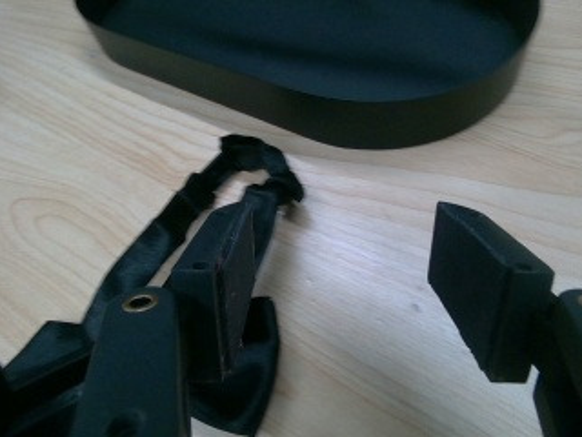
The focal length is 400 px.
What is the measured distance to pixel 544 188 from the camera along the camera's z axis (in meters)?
0.160

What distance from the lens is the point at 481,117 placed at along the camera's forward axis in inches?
7.15

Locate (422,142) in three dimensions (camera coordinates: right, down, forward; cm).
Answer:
(6.2, -3.5, 18.2)

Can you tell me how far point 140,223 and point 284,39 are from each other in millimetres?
144

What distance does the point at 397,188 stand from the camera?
17.3 cm

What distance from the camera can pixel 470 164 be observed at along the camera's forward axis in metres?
0.173

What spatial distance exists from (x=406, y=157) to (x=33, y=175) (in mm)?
195

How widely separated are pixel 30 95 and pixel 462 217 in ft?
0.926

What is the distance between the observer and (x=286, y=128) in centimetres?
20.3

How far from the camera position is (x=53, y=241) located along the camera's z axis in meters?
0.190

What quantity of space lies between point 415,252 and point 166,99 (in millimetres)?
169

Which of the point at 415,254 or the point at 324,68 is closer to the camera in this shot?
the point at 415,254

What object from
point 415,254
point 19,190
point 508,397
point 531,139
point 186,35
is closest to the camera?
point 508,397

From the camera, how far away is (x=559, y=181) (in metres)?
0.161

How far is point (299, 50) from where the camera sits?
237 millimetres

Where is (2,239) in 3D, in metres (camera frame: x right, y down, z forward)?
(-0.139, 0.010, 0.196)

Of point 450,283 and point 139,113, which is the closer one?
point 450,283

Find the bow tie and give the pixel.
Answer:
(244, 390)
